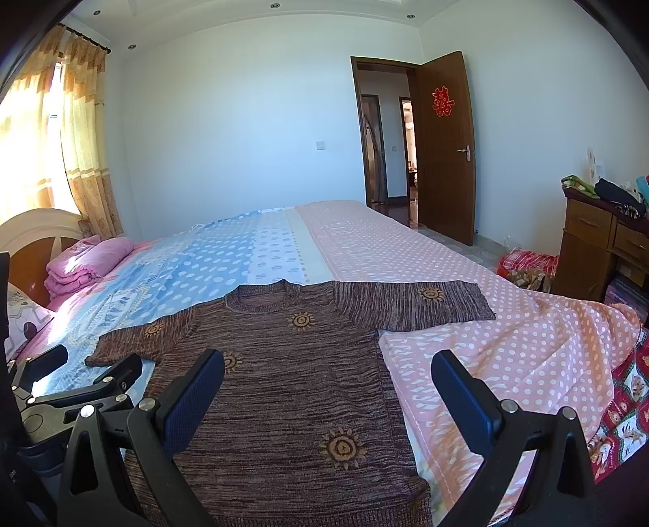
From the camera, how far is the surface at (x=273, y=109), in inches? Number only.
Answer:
79.3
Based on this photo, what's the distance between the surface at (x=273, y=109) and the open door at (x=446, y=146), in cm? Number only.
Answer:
182.1
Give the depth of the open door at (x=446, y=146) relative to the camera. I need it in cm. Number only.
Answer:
213.2
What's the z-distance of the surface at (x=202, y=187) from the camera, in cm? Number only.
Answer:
215.4
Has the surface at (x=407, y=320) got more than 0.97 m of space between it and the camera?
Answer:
No
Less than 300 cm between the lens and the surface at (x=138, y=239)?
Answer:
Yes
